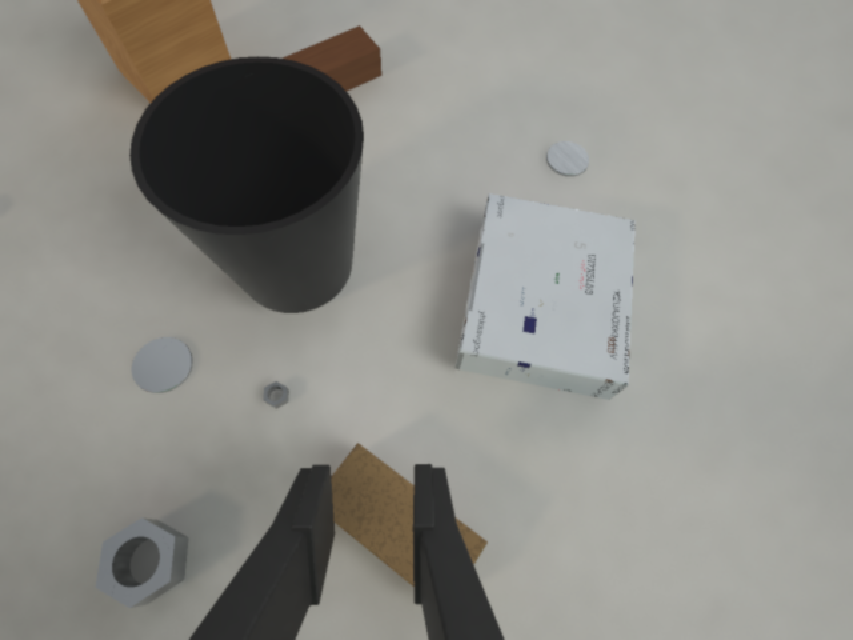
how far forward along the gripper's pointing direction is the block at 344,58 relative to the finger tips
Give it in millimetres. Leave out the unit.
184

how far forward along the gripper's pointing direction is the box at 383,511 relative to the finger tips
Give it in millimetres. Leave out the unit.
25

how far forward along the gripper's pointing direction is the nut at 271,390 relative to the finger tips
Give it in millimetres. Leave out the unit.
71

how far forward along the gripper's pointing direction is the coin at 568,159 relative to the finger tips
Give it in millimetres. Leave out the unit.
163

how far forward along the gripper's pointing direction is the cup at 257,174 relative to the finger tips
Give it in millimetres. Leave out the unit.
109

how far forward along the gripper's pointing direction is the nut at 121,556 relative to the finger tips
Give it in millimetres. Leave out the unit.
23

